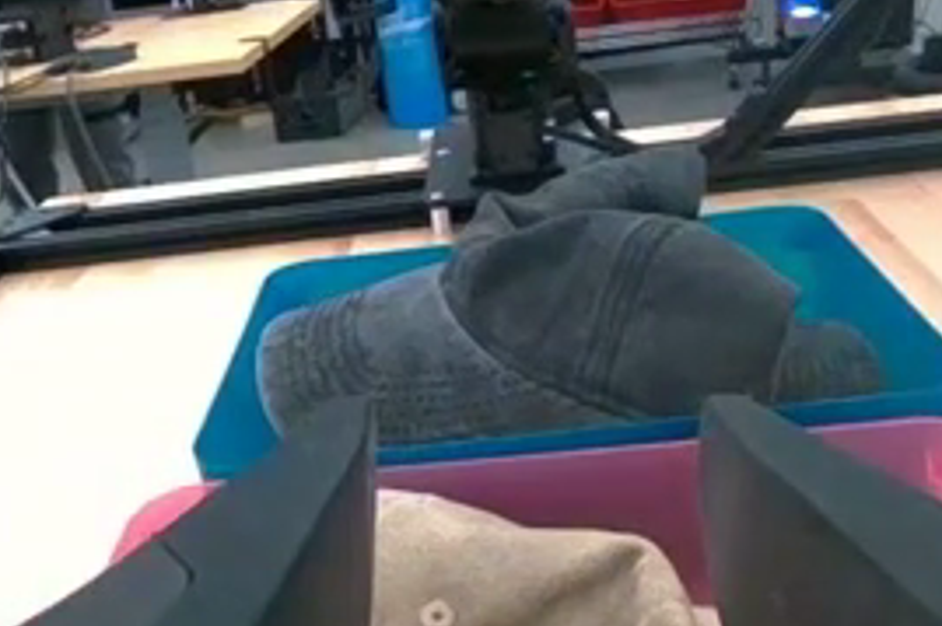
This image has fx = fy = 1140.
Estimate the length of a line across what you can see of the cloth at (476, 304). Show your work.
True size ≈ 19.8 cm
Endpoints: (266, 328), (771, 271)
Size in pixels = sqrt((771 - 266)^2 + (328 - 271)^2) = 508 px
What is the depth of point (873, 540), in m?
0.074
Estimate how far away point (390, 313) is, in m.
0.438
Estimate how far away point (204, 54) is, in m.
2.160
